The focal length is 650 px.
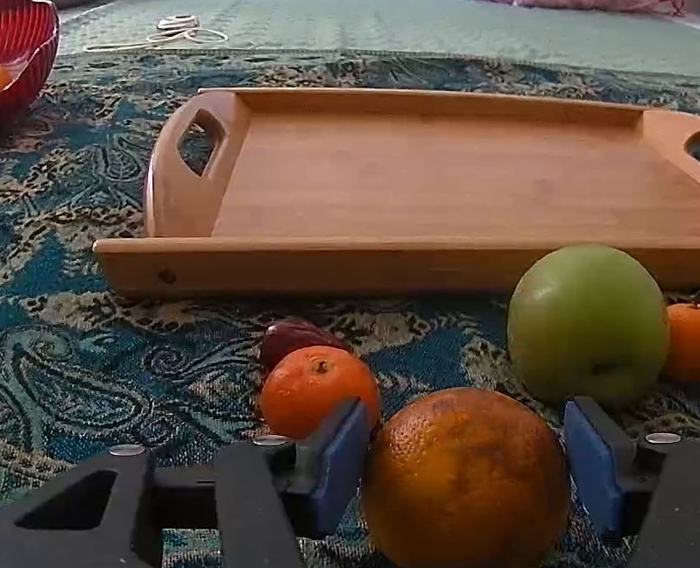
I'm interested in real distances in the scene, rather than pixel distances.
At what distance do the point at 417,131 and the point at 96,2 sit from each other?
1.172 meters

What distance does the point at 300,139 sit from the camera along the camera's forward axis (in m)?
0.428

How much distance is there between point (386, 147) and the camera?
420mm

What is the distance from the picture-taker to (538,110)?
48.6 centimetres

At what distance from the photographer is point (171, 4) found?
1186 mm

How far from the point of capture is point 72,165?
0.395m

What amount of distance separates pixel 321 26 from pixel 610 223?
73.4 cm

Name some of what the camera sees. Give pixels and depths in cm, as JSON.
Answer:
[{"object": "wooden tray", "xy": [474, 269], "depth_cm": 26.9}, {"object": "red bowl", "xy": [6, 18], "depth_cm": 54.7}]

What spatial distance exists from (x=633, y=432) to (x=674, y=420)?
0.74 inches

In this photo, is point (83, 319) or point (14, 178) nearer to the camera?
point (83, 319)

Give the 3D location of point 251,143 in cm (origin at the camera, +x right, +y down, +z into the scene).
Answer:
(-6.7, -9.2, 42.5)

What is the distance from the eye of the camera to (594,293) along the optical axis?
0.658ft

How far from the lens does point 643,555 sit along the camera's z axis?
0.066m

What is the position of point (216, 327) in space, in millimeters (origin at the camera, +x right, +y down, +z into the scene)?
(-53, 17, 256)

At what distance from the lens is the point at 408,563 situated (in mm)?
131

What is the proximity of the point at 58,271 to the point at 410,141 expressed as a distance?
24.7cm

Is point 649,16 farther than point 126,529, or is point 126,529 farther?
point 649,16

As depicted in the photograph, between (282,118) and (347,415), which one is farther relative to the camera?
(282,118)
